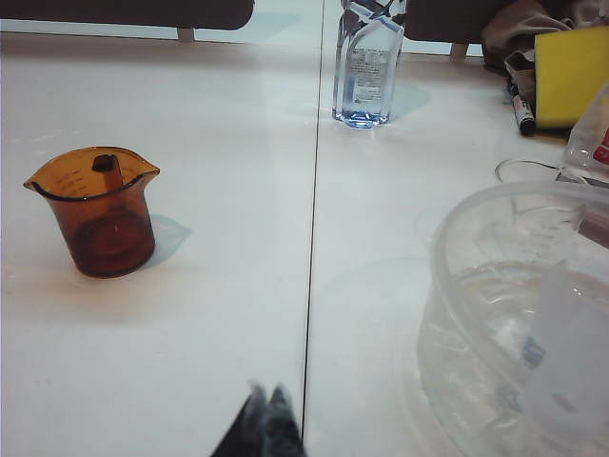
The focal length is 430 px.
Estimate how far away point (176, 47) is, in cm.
60.9
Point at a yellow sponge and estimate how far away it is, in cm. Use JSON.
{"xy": [569, 74], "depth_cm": 42.2}
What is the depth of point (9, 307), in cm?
24.9
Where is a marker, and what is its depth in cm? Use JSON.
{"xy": [523, 109], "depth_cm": 45.0}
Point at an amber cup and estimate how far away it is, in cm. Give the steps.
Pixel: (95, 209)
Edge pixels: (74, 151), (146, 262)
Size in pixels = sqrt((146 - 74)^2 + (262 - 151)^2) = 132 px
Actual size ≈ 8.0 cm
Depth = focal length * actual size / size in pixels = 430 * 8.0 / 132 = 26.1 cm
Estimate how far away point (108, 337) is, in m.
0.236
